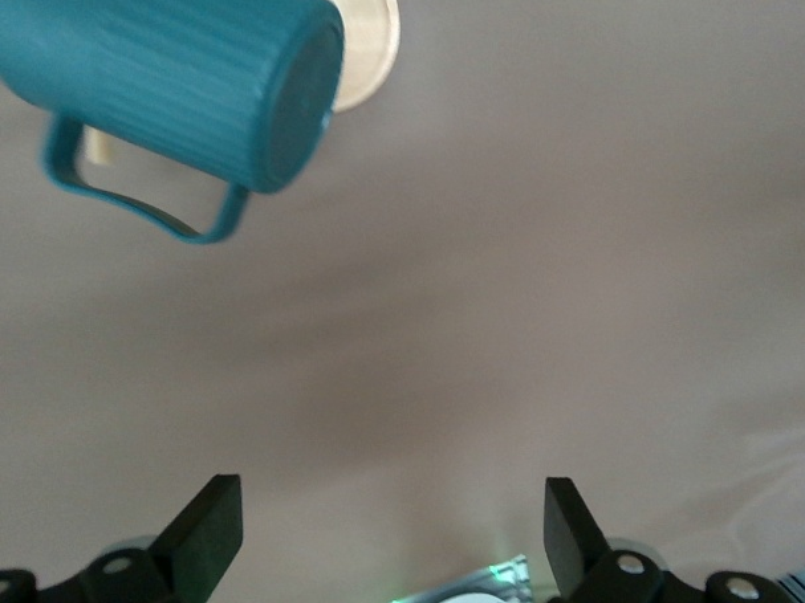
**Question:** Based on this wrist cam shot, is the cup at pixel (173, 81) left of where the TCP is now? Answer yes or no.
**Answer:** Yes.

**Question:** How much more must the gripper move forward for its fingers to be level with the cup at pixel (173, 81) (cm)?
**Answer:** Still 1 cm.

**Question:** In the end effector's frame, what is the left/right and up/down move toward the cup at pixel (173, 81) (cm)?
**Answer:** The gripper should go 7 cm to the left and 13 cm up.

